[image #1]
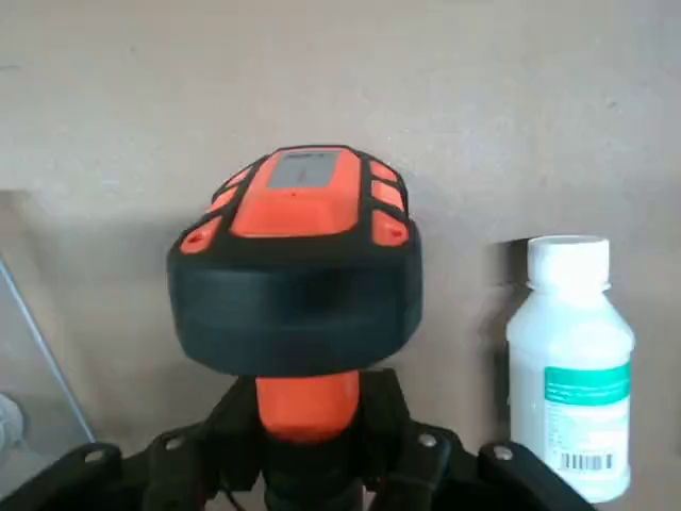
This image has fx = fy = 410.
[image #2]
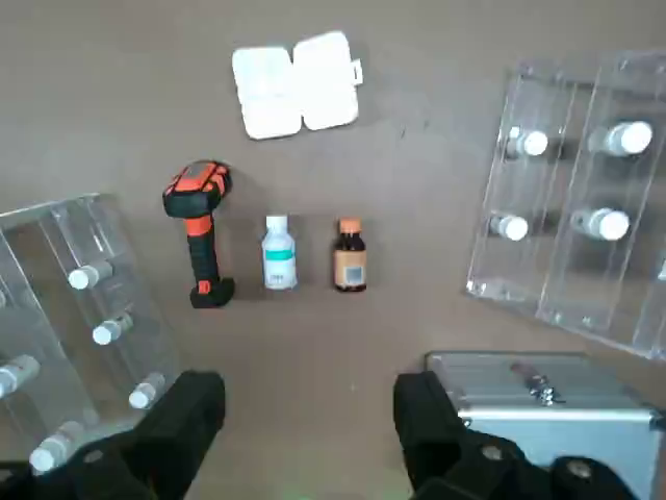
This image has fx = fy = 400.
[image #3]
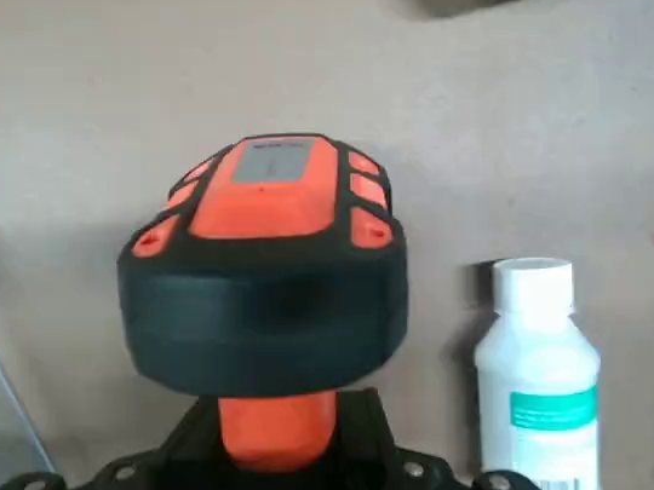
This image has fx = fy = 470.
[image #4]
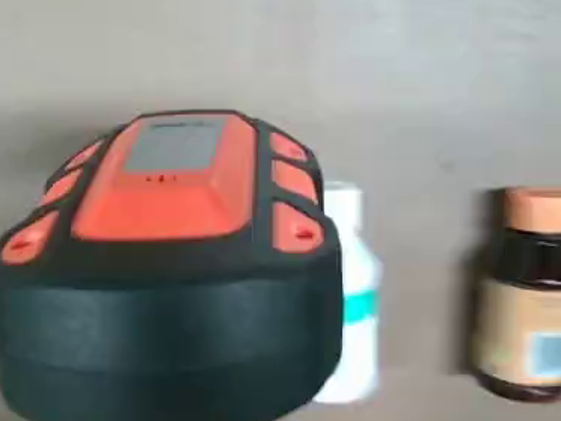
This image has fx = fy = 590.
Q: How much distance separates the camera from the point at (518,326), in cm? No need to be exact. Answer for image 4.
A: 28
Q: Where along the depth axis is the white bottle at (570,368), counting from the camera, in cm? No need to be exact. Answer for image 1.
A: 15
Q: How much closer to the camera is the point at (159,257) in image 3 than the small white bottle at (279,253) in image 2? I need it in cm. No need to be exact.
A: 46
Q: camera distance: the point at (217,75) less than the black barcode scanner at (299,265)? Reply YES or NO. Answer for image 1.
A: NO
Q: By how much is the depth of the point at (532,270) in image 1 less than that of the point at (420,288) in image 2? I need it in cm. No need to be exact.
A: 43
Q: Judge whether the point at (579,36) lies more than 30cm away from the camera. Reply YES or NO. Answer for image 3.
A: NO
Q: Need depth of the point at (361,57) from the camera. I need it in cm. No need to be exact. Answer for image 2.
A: 53
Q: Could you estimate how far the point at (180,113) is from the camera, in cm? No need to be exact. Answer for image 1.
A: 18
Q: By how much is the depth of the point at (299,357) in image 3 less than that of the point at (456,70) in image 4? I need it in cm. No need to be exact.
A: 21
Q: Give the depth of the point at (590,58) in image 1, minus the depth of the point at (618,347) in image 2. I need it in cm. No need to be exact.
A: -39
